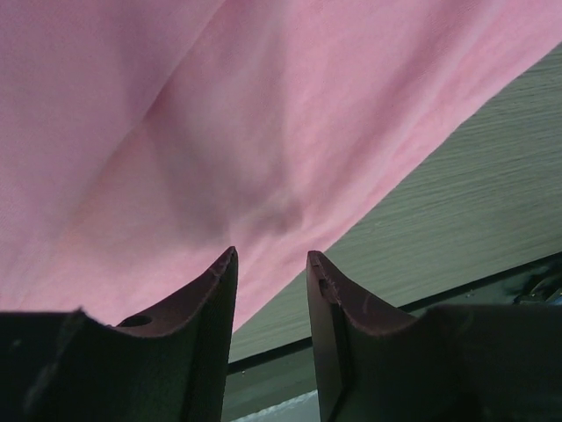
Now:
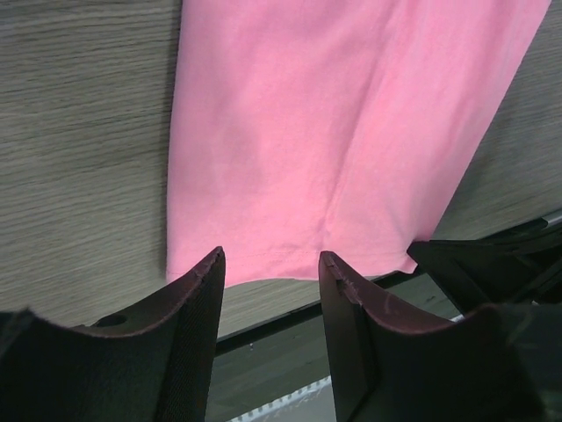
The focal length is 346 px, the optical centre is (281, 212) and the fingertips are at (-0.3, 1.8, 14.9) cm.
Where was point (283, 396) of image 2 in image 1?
[269, 407]
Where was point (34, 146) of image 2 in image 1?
out of view
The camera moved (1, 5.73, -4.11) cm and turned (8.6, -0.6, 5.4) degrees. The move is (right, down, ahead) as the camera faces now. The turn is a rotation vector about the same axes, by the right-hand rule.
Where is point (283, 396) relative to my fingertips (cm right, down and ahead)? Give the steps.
Match in image 1: (269, 407)
Lens distortion: small
With the camera's turn undone = (269, 407) rotated by (-8.6, 0.6, -5.4) degrees = (295, 482)
Shift in y = 482 - 396 = 86 px
Pixels from centre = 482 - 212 = 270 px
Depth = (focal length * move down - pixels from centre * move ahead) / shift = (346 * 5.73 - 270 * (-4.11)) / 86 = (1982.58 - (-1109.7)) / 86 = 3092.28 / 86 = 36.0 cm
Right of the camera ≈ 0.1 cm
Down from the camera ≈ 19.4 cm
From the fingertips = (right, down, depth) - fingertips = (0.1, 19.4, 36.0) - (-0.3, 1.8, 14.9) = (0.4, 17.6, 21.1) cm
If I closed now, would that point be between the fingertips? no
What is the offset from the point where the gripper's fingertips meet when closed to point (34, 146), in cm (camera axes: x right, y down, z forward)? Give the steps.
Match in image 1: out of view, so can't triangulate
Depth by eye ≈ 15.0 cm
Right of the camera ≈ -10.9 cm
Down from the camera ≈ -2.9 cm
From the fingertips = (right, down, depth) - fingertips = (-10.9, -2.9, 15.0) - (-0.3, 1.8, 14.9) = (-10.6, -4.7, 0.1) cm
If I closed now, would that point be between the fingertips? no
